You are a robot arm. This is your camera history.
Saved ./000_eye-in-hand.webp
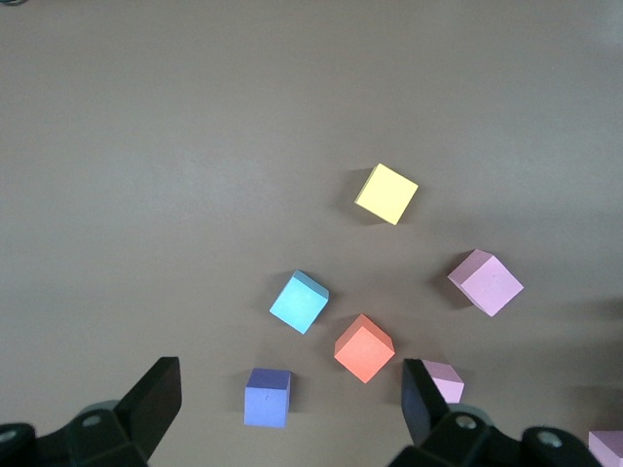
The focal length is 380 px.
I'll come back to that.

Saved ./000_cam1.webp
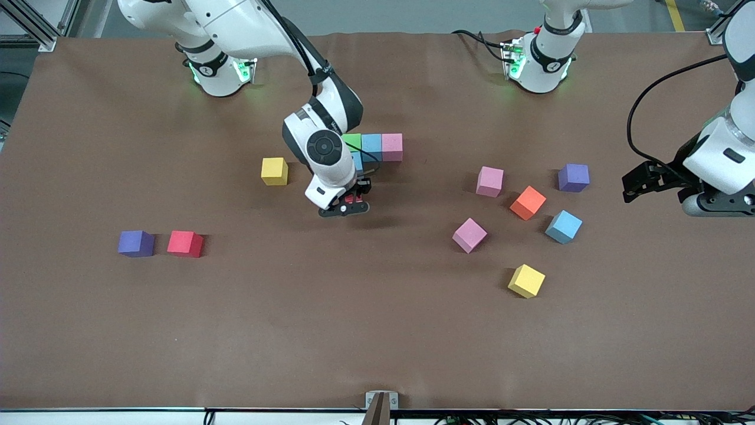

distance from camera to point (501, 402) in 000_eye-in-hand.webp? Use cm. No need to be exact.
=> 59
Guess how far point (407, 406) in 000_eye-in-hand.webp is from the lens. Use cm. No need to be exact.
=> 14
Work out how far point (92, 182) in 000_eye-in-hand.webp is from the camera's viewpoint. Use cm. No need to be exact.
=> 58
